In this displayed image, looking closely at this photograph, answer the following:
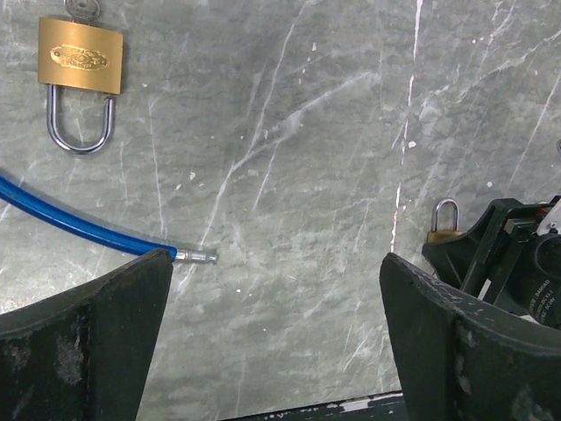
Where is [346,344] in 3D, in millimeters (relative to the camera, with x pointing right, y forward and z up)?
(64, 363, -129)

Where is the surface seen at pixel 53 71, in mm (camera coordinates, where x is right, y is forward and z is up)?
(-142, 240, 87)

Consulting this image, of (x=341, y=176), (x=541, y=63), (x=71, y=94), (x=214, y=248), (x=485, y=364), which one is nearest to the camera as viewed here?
(x=485, y=364)

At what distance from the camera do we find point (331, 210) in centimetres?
33.7

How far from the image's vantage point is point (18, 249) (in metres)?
0.260

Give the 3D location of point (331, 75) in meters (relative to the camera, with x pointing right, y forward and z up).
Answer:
(0.044, 0.319, 0.114)

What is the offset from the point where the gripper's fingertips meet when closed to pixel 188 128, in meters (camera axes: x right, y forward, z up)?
(-0.066, 0.137, 0.080)

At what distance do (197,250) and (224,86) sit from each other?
129 mm

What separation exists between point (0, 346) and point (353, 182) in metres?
0.303

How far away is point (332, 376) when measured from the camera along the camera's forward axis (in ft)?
1.190

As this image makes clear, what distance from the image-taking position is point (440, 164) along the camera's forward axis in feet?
1.218

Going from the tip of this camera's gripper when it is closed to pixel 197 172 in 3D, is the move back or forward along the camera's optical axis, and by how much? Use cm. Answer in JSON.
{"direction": "forward", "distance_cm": 14.4}

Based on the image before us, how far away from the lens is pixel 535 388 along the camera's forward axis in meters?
0.055

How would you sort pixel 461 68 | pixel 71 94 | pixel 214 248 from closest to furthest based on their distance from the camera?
pixel 71 94
pixel 214 248
pixel 461 68

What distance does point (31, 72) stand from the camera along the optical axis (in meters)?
0.248

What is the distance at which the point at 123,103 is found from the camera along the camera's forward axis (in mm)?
269

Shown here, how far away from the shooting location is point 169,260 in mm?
149

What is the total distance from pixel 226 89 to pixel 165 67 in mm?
46

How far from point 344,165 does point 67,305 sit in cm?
27.4

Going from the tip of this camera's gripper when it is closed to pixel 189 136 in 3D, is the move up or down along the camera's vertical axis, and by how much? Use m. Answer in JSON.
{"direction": "up", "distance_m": 0.074}

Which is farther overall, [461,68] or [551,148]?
[551,148]

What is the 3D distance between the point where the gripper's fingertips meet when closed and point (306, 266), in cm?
19.1

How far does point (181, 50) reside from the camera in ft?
0.910

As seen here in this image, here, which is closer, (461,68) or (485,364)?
(485,364)

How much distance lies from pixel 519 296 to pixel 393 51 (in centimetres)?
22.8

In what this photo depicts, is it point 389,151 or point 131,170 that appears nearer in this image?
point 131,170

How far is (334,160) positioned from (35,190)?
227 mm
